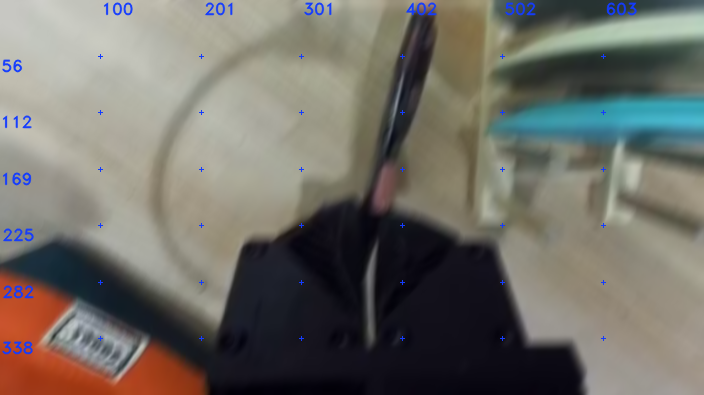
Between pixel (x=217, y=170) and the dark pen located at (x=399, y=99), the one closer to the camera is the dark pen located at (x=399, y=99).
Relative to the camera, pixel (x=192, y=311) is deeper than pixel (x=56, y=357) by 5.7 centimeters.
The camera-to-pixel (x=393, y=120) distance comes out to 18.9 centimeters.
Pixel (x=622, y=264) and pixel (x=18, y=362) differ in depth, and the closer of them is pixel (x=18, y=362).
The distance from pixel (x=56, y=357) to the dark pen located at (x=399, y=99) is 17.9 centimeters.
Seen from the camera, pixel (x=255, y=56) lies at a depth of 21.6 centimeters.
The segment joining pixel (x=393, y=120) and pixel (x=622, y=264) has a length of 16.8 centimeters.
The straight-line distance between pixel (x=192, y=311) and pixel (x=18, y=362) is 7.9 centimeters.
